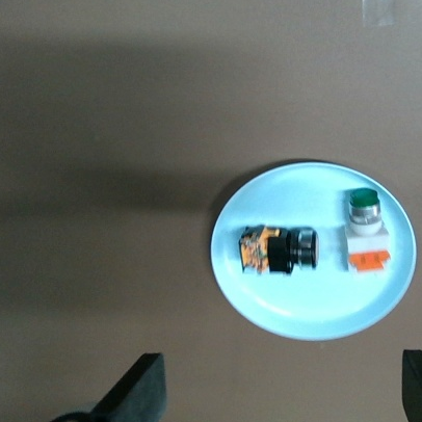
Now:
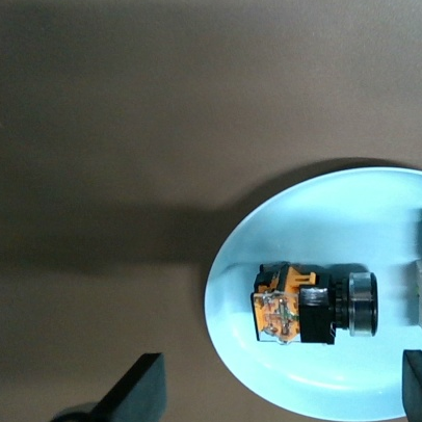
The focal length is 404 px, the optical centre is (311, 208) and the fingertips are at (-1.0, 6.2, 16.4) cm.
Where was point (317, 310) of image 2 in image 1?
[279, 252]
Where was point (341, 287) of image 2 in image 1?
[294, 238]
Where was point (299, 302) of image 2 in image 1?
[268, 247]
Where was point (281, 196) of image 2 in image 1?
[257, 179]
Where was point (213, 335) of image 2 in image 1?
[215, 269]
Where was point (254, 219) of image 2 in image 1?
[241, 194]
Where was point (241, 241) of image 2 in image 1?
[234, 208]
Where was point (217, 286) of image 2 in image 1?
[219, 237]
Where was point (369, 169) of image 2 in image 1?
[309, 163]
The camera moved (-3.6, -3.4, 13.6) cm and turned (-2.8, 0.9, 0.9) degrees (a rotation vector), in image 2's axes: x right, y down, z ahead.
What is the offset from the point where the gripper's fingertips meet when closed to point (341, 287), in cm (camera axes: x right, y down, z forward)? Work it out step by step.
Same point in image 1: (294, 238)
Lens distortion: small
Corrected for the turn = (294, 238) rotated by (2.8, -0.9, -0.9) degrees = (288, 219)
Disparity in y = 219 - 287 = -68 px
Pixels from centre = 219 - 208 = 11 px
Depth = (focal length · move down - pixels from centre · move ahead) / disparity = (404 · (-3.4) - 11 · 13.6) / (-68) = (-1373.6 - 149.6) / (-68) = -1523.2 / (-68) = 22.4 cm
Right of the camera = (x - centre x) · depth / focal length = (341 - 311) · 22.4 / 404 = 1.7 cm
Down from the camera = (y - centre y) · depth / focal length = (287 - 208) · 22.4 / 404 = 4.4 cm
Offset = (right, down, depth) - fingertips = (1.7, 4.4, 22.4) - (-1.0, 6.2, 16.4) = (2.7, -1.8, 6.0) cm
Would closing now pinch that exact spot? no
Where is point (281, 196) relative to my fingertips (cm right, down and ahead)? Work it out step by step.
Same point in image 1: (257, 179)
Lens distortion: small
Corrected for the turn = (257, 179) rotated by (2.8, -0.9, -0.9) degrees = (250, 160)
Disparity in y = 160 - 196 = -36 px
Pixels from centre = 160 - 208 = -48 px
Depth = (focal length · move down - pixels from centre · move ahead) / disparity = (404 · (-3.4) - (-48) · 13.6) / (-36) = (-1373.6 - (-652.8)) / (-36) = -720.8 / (-36) = 20.0 cm
Right of the camera = (x - centre x) · depth / focal length = (281 - 311) · 20.0 / 404 = -1.5 cm
Down from the camera = (y - centre y) · depth / focal length = (196 - 208) · 20.0 / 404 = -0.6 cm
Offset = (right, down, depth) - fingertips = (-1.5, -0.6, 20.0) - (-1.0, 6.2, 16.4) = (-0.5, -6.8, 3.6) cm
Would closing now pinch that exact spot? no
